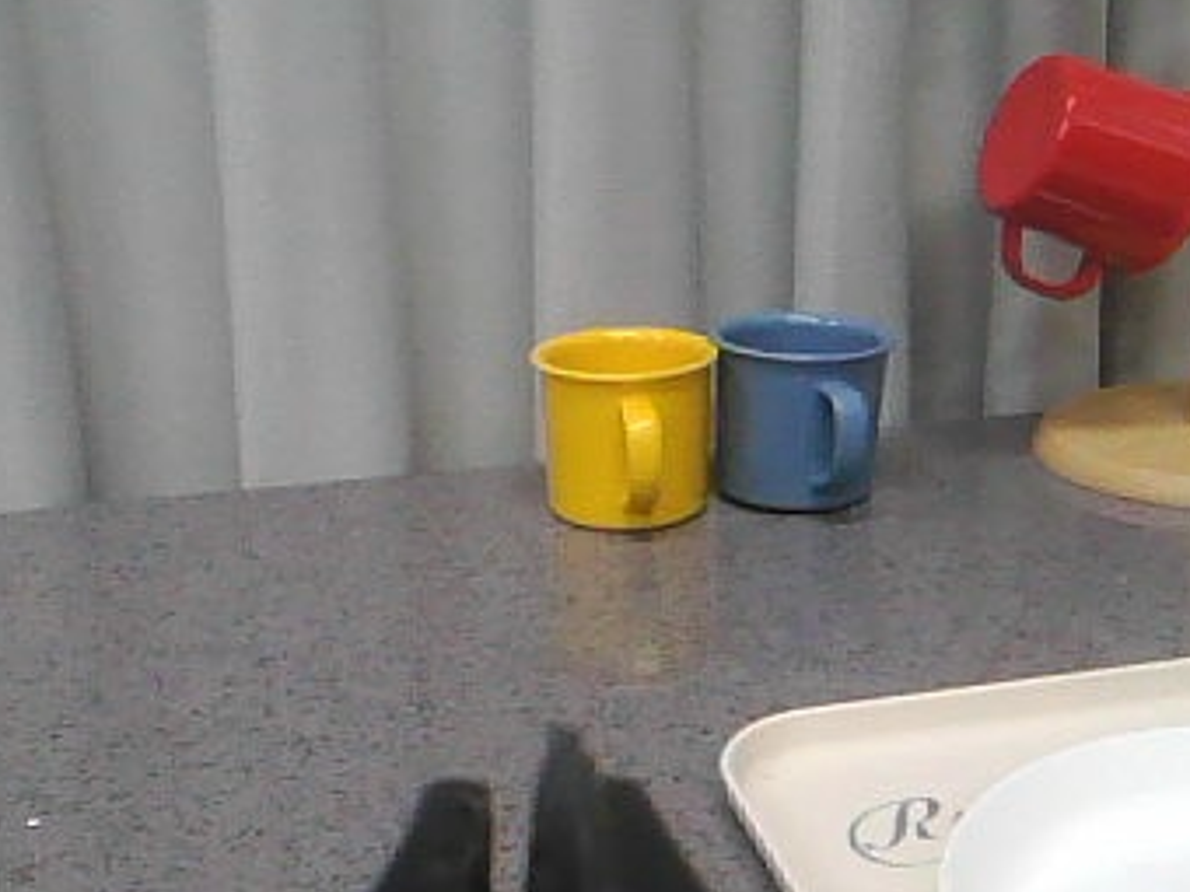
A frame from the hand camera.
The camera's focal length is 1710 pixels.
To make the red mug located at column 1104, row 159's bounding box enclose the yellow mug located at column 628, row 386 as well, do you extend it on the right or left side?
left
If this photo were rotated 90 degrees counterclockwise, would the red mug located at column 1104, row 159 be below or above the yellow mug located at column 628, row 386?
above
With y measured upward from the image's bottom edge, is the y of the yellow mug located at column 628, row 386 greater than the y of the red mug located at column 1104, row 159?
no
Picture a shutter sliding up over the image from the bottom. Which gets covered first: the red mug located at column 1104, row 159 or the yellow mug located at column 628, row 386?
the yellow mug
